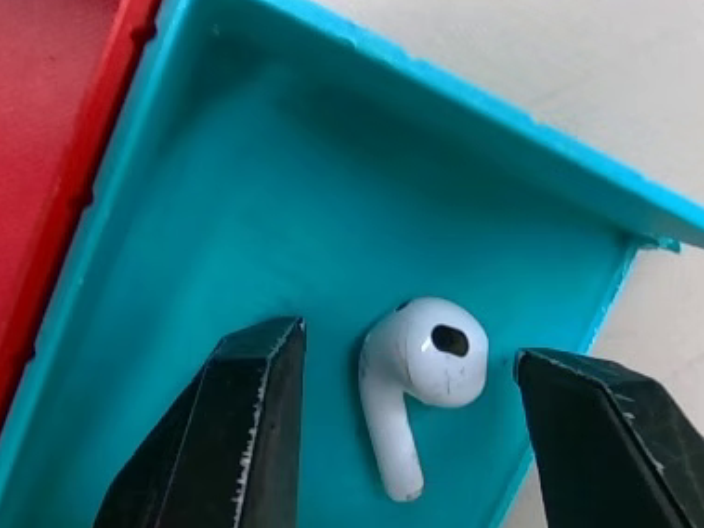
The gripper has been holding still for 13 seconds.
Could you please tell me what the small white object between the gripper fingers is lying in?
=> In a teal tray
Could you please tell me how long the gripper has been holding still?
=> The gripper has been holding still for 13 seconds.
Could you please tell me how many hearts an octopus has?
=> Three hearts
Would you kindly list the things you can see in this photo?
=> I can see a white earbud, a teal tray, part of a red object, two black gripper fingers and a pale surface.
Determine the distance from the teal tray located at [238, 175] to pixel [576, 316]. Give it in metres.
=> about 0.05 meters
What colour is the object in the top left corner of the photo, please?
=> The object in the top left corner is red.
